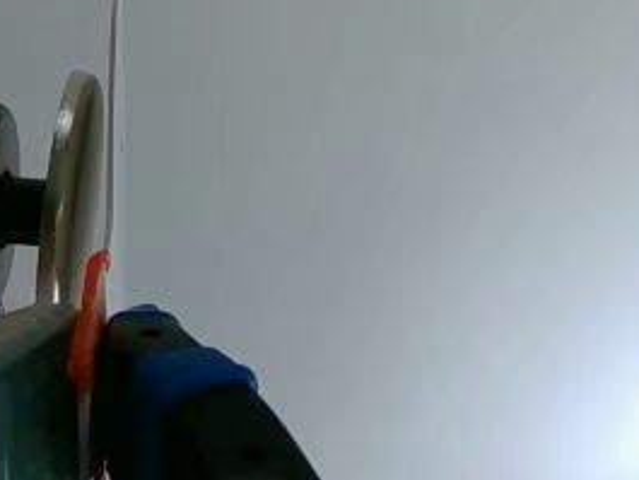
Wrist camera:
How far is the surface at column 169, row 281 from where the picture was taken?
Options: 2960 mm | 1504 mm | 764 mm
1504 mm
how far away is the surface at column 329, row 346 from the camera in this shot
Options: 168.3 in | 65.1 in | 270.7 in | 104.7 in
65.1 in
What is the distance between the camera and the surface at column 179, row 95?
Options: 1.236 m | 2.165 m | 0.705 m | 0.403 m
1.236 m
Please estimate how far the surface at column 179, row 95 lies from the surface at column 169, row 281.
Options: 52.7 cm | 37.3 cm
37.3 cm
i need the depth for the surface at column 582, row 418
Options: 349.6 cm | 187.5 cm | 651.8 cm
187.5 cm
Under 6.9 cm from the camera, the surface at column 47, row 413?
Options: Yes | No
No
